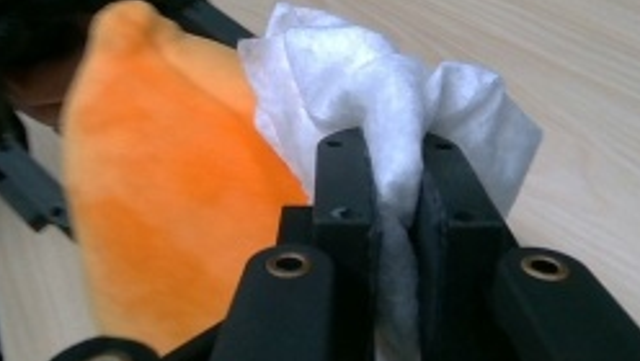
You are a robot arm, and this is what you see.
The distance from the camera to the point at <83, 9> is 20 cm.
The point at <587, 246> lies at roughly 21 cm from the camera.
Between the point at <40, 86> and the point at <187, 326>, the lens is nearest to the point at <187, 326>.
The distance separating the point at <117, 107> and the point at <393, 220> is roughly 7 cm.
